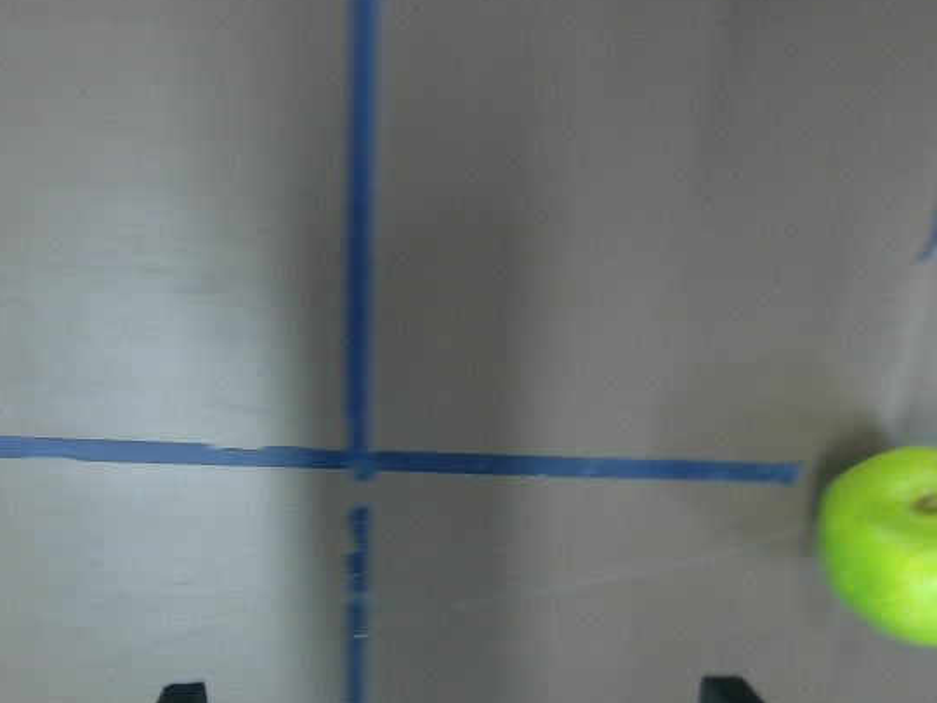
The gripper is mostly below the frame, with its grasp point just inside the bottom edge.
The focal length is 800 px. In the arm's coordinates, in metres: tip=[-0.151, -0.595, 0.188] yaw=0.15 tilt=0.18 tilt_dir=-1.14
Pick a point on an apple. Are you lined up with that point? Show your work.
Apple: at (877, 518)
Going straight down, the gripper lands at: (393, 411)
Gap right in the image ≈ 0.192 m
Gap up in the image ≈ -0.039 m
Image right, in the arm's axes = (cos(yaw), sin(yaw)) = (cos(0.15), sin(0.15)) = (0.989, 0.149)
Image up, in the arm's axes = (-sin(yaw), cos(yaw)) = (-0.149, 0.989)
Move = gap right × image right + gap up × image up = 0.192 × (0.989, 0.149) + (-0.039) × (-0.149, 0.989) = (0.196, -0.010) m
Goal = tip + move = (-0.151, -0.595) + (0.196, -0.010) = (0.045, -0.605) m
Distance to move = √(0.196² + (-0.010)²) = 0.196 m
Lined up (within 0.02 m)? 0.196 ≥ 0.02, so no
